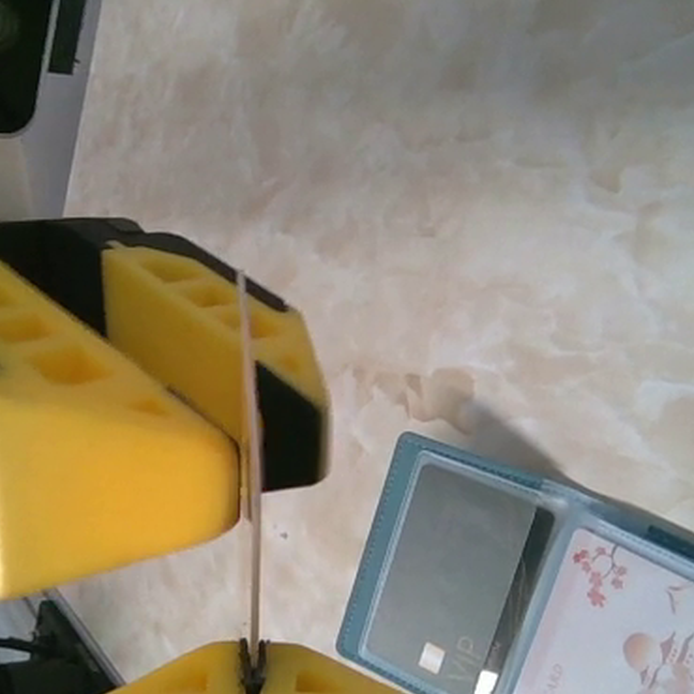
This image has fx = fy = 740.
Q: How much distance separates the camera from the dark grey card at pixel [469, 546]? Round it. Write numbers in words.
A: twenty-nine centimetres
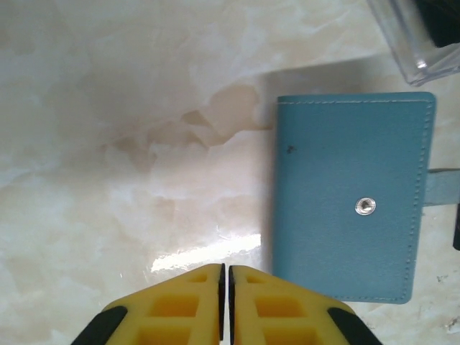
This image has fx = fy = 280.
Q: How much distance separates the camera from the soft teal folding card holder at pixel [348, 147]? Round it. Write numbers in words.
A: thirteen centimetres
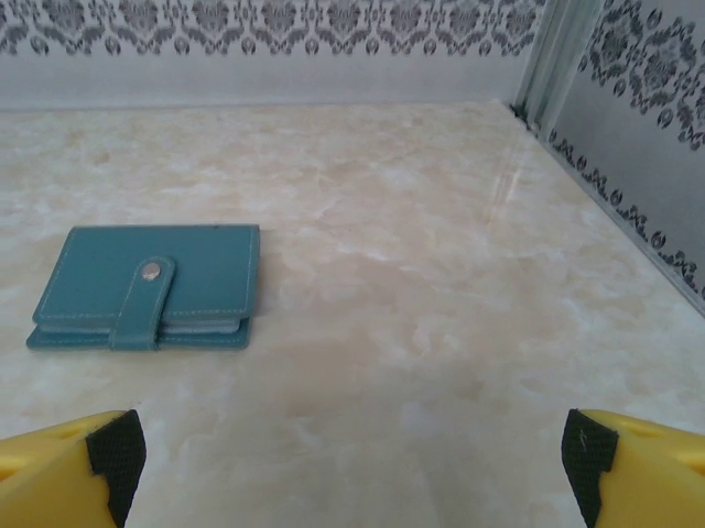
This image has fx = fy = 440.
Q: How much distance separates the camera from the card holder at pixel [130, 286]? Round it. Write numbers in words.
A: twenty-two centimetres
